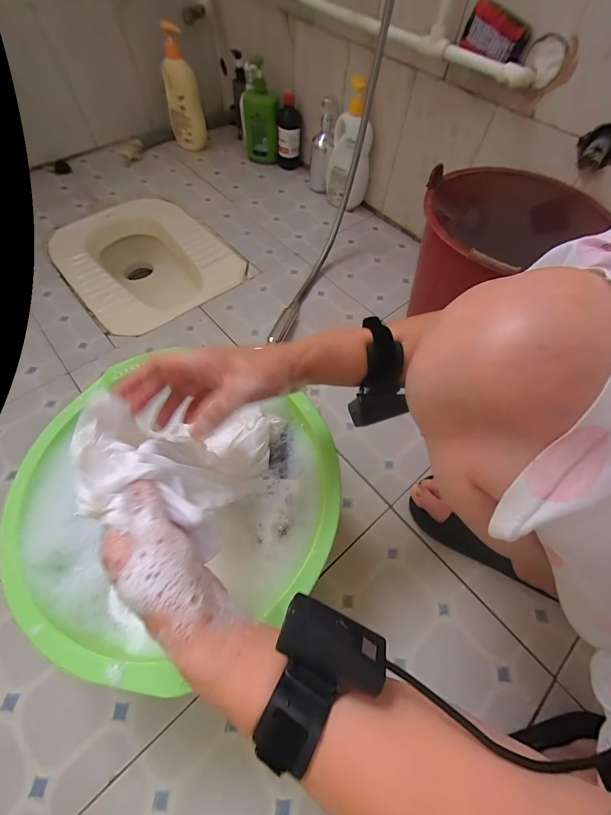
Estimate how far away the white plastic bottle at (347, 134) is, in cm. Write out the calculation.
Opposite edges: (362, 75), (347, 209)
Real size ≈ 35.6 cm
Apparent size = √((362 − 347)² + (209 − 75)²) = 135 px
Focal length ≈ 330 px
Distance from the camera = focal length × real size ÷ apparent size = 330 × 35.6 ÷ 135 = 87.0 cm
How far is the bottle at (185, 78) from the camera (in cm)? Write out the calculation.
Opposite edges: (166, 20), (194, 151)
Real size ≈ 39.4 cm
Apparent size = √((194 − 166)² + (151 − 20)²) = 134 px
Distance from the camera = focal length × real size ÷ apparent size = 330 × 39.4 ÷ 134 = 97.0 cm
